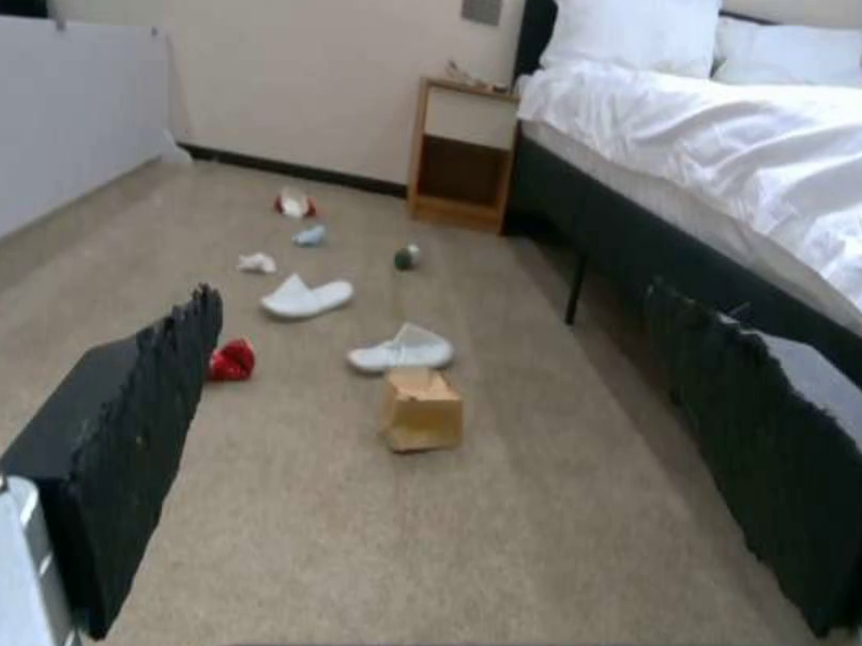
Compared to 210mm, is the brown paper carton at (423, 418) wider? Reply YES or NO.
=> NO
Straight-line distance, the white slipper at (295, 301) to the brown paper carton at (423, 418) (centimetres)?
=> Roughly 49.4cm
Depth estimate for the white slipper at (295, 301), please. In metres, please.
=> Roughly 1.296m
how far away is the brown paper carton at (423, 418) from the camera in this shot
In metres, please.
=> Roughly 0.938m
